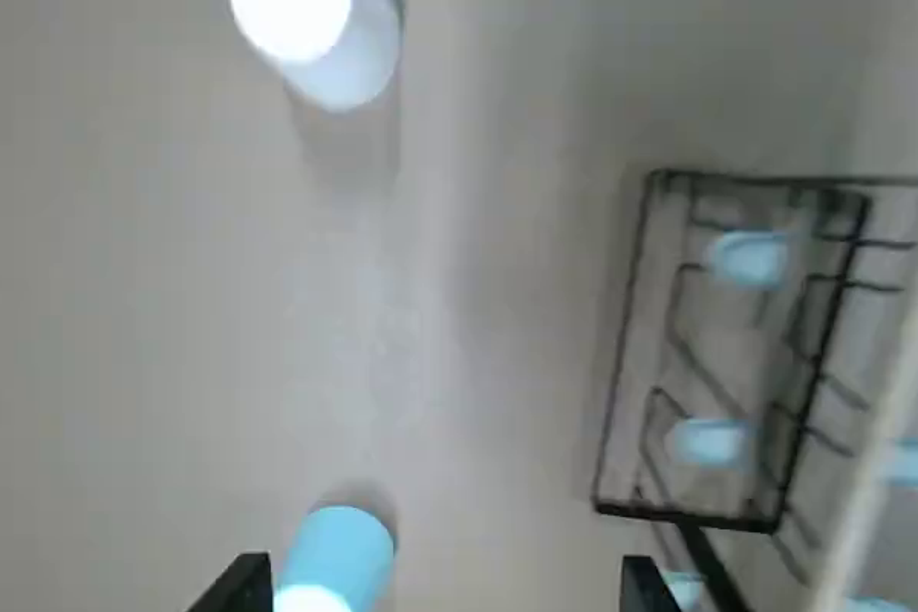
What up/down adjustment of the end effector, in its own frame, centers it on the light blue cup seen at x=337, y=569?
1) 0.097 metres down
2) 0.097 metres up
1) 0.097 metres down
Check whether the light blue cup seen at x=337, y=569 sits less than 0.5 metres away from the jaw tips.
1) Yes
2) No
1) Yes
